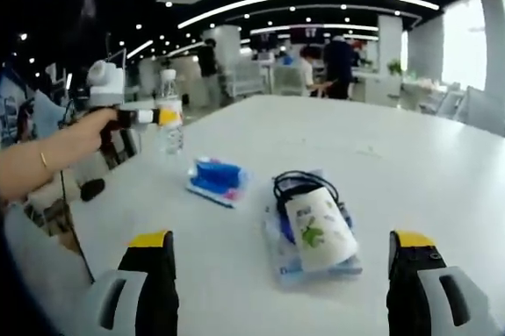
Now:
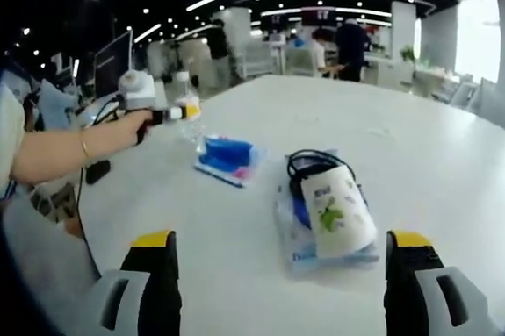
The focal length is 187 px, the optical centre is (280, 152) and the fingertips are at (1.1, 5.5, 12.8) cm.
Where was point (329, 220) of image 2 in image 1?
[311, 237]
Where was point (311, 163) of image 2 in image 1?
[297, 184]
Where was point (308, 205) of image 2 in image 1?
[292, 224]
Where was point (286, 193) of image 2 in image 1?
[274, 213]
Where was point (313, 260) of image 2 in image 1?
[299, 274]
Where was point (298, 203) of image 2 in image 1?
[284, 222]
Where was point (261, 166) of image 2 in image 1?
[249, 188]
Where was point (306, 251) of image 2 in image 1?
[292, 265]
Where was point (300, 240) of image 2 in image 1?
[287, 256]
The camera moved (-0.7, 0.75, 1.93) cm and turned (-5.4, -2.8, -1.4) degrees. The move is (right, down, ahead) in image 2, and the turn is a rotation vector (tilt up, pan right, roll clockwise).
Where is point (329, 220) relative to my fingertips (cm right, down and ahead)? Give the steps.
In image 1: (311, 237)
Lens distortion: too large to triangulate
Depth by eye ~ 15.5 cm
Right of the camera ~ 4.4 cm
Down from the camera ~ 6.1 cm
From the fingertips = (right, down, depth) - fingertips = (4.4, 6.1, 15.5) - (1.1, 5.5, 12.8) = (3.3, 0.6, 2.7) cm
Between the fingers? no
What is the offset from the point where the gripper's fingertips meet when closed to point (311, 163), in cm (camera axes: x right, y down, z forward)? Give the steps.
In image 1: (297, 184)
Lens distortion: small
Corrected for the turn = (297, 184) rotated by (5.4, 2.8, 1.4) degrees = (305, 167)
Shift in x = 305 - 311 = -6 px, too small to triangulate
Depth by eye ~ 32.0 cm
Right of the camera = (x - centre x) * depth / focal length = (311 - 280) * 32.0 / 187 = 5.3 cm
Down from the camera = (y - centre y) * depth / focal length = (163 - 152) * 32.0 / 187 = 1.9 cm
From the fingertips = (right, down, depth) - fingertips = (5.3, 1.9, 32.0) - (1.1, 5.5, 12.8) = (4.2, -3.6, 19.2) cm
Between the fingers? no
